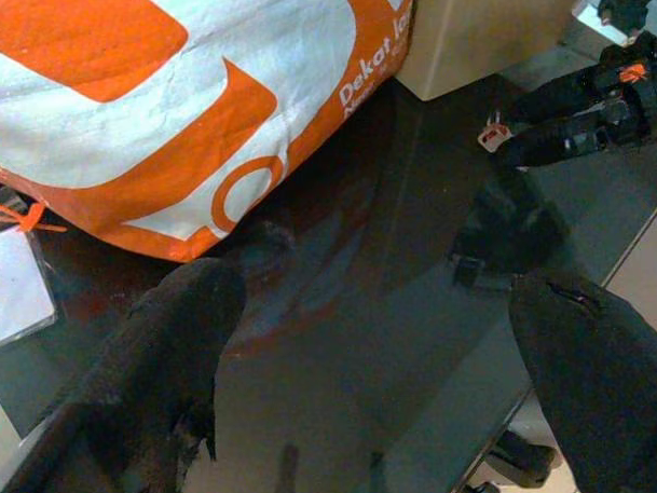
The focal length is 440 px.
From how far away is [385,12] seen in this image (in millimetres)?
281

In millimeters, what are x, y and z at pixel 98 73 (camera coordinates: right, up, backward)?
(-92, 69, -176)

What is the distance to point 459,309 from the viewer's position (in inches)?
11.00

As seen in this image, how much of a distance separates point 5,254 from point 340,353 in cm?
22.4

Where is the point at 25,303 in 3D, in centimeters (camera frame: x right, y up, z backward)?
(-18.5, -3.5, -26.8)

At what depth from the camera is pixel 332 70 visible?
0.884 ft

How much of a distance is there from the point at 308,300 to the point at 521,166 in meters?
0.192

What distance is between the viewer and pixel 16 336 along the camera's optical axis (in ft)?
0.847

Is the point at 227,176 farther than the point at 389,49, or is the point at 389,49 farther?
the point at 389,49

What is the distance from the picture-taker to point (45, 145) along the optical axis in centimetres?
19.1

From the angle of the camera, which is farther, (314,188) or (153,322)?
(314,188)

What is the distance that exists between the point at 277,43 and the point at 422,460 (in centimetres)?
23.0

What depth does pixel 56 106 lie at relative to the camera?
17.9 centimetres

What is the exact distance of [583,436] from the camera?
73 millimetres

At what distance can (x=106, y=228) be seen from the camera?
24.2 cm

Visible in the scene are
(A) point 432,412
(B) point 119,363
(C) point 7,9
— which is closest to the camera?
(B) point 119,363

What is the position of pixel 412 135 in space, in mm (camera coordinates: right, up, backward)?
(67, 89, -355)

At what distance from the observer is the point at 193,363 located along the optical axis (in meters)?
0.075

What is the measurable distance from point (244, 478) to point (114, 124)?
0.601 feet

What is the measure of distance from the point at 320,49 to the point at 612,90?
0.170 m

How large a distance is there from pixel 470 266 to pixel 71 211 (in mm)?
240

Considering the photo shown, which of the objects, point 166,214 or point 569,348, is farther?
point 166,214

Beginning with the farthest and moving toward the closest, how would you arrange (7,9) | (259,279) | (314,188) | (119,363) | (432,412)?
1. (314,188)
2. (259,279)
3. (432,412)
4. (7,9)
5. (119,363)
